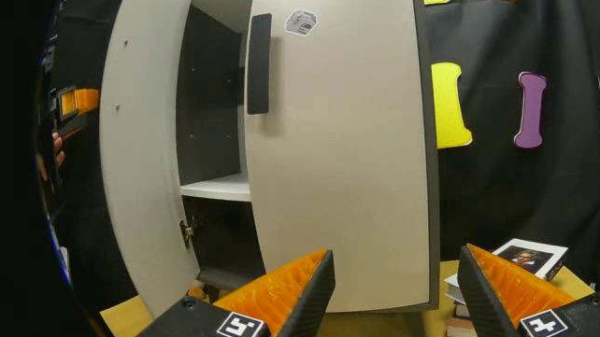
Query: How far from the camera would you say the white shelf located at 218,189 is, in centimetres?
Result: 58.8 cm
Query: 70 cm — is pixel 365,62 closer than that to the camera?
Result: yes
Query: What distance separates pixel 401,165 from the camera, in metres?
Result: 0.324 m
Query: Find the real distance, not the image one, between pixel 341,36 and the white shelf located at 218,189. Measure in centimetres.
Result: 42.0 cm
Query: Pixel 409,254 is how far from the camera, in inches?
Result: 13.1 in
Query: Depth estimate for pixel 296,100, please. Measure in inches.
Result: 14.0 in
